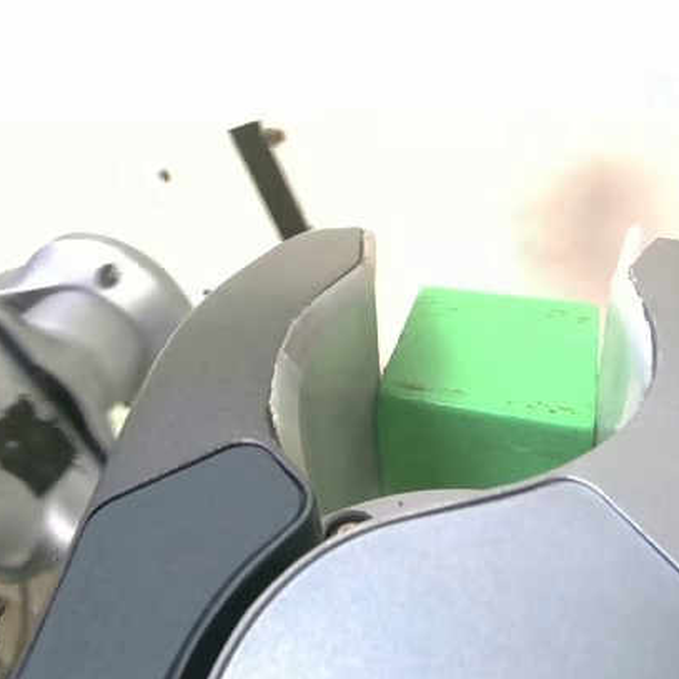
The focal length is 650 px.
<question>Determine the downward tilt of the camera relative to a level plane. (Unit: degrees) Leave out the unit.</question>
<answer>51</answer>
